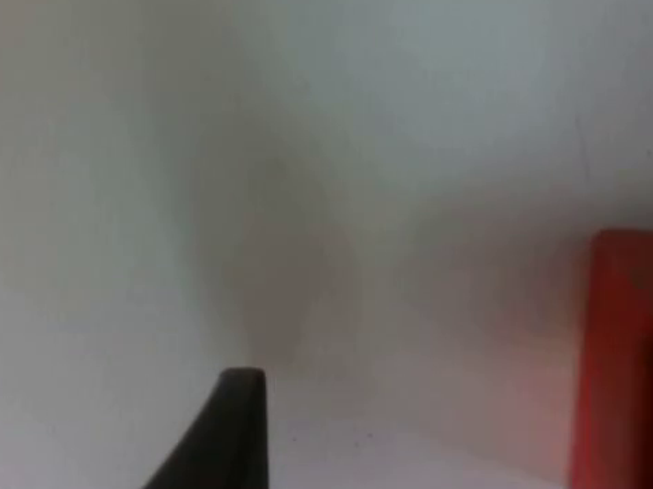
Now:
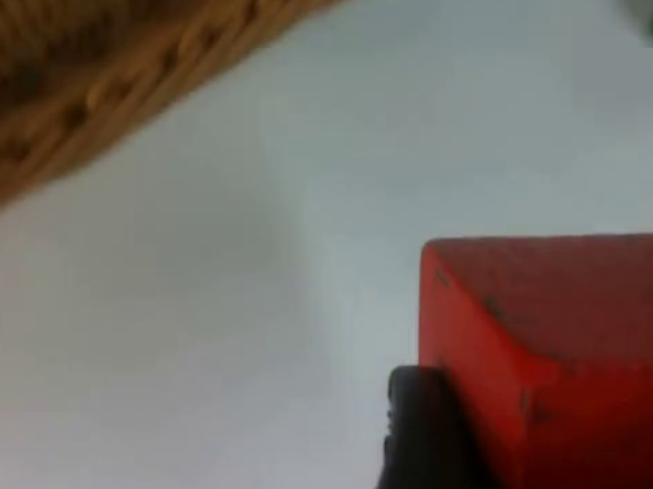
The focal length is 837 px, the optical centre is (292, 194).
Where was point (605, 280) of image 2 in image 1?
on the gripper
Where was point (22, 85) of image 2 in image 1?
out of view
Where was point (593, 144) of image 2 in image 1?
out of view
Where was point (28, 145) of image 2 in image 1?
out of view
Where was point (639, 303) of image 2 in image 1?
on the gripper
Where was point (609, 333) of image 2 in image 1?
on the gripper
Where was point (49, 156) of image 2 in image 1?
out of view
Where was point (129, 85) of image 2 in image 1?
out of view
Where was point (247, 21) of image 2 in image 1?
out of view
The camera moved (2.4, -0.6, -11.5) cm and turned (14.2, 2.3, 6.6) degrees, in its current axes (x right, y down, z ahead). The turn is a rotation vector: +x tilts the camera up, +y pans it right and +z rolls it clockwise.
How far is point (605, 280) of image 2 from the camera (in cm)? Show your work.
Match in image 1: it moves with the camera, so can't triangulate
Estimated depth: about 10.4 cm
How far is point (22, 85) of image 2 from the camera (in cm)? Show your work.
Match in image 1: out of view, so can't triangulate
Estimated depth: about 23.1 cm
